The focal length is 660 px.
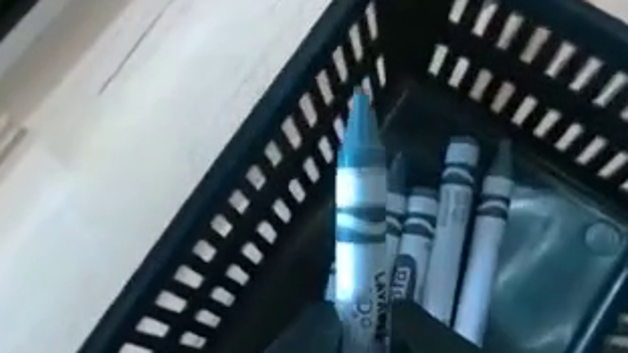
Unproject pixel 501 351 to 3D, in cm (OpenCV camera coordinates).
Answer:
(5.1, 4.8, 17.4)

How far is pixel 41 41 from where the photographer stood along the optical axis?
21.1 centimetres

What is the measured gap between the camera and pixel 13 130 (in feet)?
0.668

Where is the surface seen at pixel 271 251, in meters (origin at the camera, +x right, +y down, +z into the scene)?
(-0.012, 0.021, 0.179)

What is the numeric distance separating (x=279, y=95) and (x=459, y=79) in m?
0.063

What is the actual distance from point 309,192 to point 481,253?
4.9 centimetres

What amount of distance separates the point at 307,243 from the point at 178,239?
0.055 meters

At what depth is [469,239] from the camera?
0.602 ft

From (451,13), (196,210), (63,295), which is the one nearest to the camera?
(196,210)

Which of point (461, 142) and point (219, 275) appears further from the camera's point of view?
point (461, 142)

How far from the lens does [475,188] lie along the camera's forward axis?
0.183m

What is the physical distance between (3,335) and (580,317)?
0.164 meters

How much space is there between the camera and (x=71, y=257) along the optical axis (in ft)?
0.630

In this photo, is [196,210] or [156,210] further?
[156,210]

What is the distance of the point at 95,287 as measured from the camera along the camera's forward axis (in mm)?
189

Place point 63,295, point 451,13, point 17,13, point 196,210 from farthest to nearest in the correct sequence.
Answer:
1. point 17,13
2. point 63,295
3. point 451,13
4. point 196,210

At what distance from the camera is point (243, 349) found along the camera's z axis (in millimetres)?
178

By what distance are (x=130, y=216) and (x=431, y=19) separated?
0.102 metres

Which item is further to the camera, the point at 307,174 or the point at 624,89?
the point at 307,174

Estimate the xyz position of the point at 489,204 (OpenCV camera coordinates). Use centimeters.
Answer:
(4.8, 0.8, 17.9)

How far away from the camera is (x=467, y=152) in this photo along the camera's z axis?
18.2cm

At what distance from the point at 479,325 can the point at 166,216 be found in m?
0.095

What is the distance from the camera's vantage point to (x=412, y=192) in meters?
0.182
